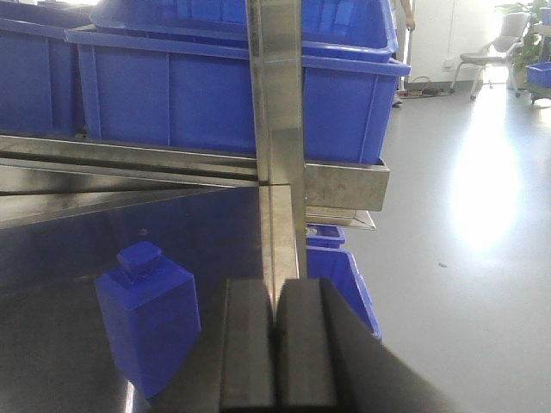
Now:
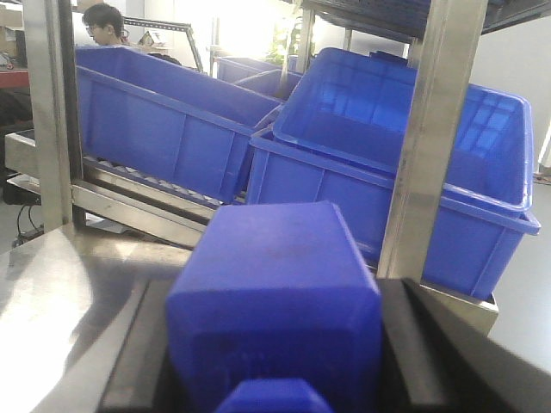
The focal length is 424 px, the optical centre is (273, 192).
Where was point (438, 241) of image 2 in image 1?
[315, 110]
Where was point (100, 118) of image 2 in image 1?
out of view
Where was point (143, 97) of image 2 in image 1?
out of view
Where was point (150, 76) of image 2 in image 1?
out of view
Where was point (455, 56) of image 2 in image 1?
out of view
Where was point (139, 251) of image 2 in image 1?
out of view
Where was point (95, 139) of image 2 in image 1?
out of view
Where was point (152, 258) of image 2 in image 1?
out of view
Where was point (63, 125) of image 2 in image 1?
out of view
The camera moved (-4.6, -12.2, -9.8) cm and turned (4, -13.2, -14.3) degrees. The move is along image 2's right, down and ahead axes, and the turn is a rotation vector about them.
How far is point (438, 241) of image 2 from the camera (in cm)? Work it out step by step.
Same point in image 1: (315, 110)
Lens distortion: small
Corrected for the turn = (315, 110) rotated by (-4, 13.2, 14.3) degrees = (432, 162)
Disparity in y = 162 - 241 = -79 px
Pixels from centre = 162 - 192 = -30 px
Depth = (focal length * move down - pixels from centre * move ahead) / disparity = (424 * (-12.2) - (-30) * (-9.8)) / (-79) = (-5172.8 - 294) / (-79) = -5466.8 / (-79) = 69.2 cm
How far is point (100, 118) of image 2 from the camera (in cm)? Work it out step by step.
Same point in image 1: out of view, so can't triangulate
Depth ≈ 83.8 cm
